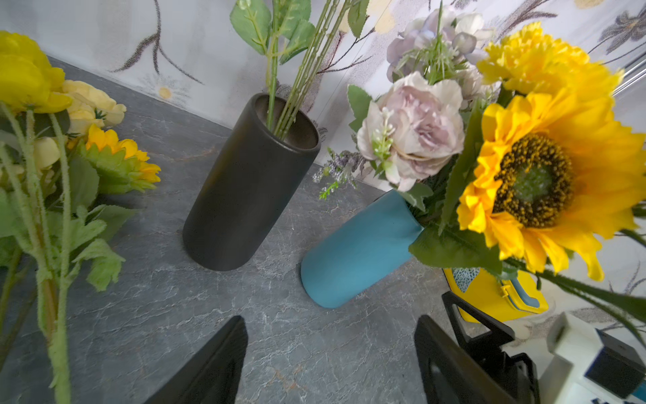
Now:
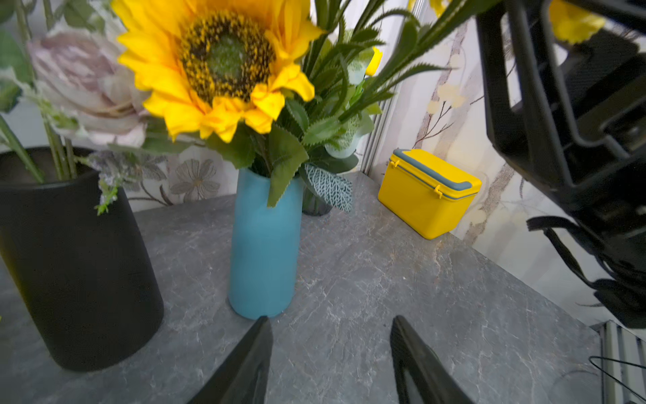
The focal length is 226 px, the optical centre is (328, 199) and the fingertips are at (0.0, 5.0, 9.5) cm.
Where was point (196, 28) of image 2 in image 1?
[528, 150]
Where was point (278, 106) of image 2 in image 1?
[561, 265]
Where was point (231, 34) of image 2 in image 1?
[551, 170]
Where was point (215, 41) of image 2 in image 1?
[535, 167]
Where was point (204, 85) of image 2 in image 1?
[502, 195]
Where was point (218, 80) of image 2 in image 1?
[516, 200]
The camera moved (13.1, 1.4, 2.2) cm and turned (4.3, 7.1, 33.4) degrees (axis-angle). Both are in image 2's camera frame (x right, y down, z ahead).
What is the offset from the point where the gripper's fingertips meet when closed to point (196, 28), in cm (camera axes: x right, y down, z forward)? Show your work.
Same point in image 1: (528, 150)
Lens distortion: small
Corrected for the turn = (528, 150) rotated by (-4.3, -7.1, -33.4) degrees = (432, 87)
Shift in x = 432 - 196 = 236 px
Pixels from centre = 432 - 328 = 104 px
Depth = (focal length * move right - pixels from centre * move ahead) / shift = (226 * 13.1 - 104 * 2.2) / 236 = (2960.6 - 228.8) / 236 = 2731.8 / 236 = 11.6 cm
Right of the camera ≈ -6.8 cm
Down from the camera ≈ -8.2 cm
From the fingertips = (right, down, depth) - fingertips = (-6.8, -8.2, 11.6) - (0.0, 5.0, 9.5) = (-6.8, -13.2, 2.1) cm
Is that point where the fingertips would close? no
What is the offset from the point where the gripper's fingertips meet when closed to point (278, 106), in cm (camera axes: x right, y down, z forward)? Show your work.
Same point in image 1: (561, 265)
Lens distortion: small
Corrected for the turn = (561, 265) rotated by (-4.3, -7.1, -33.4) degrees = (513, 156)
Shift in x = 513 - 278 = 235 px
Pixels from centre = 513 - 328 = 185 px
Depth = (focal length * move right - pixels from centre * move ahead) / shift = (226 * 13.1 - 185 * 2.2) / 235 = (2960.6 - 407) / 235 = 2553.6 / 235 = 10.9 cm
Right of the camera ≈ -2.4 cm
Down from the camera ≈ -4.2 cm
From the fingertips = (right, down, depth) - fingertips = (-2.4, -4.2, 10.9) - (0.0, 5.0, 9.5) = (-2.4, -9.2, 1.4) cm
Is that point where the fingertips would close? no
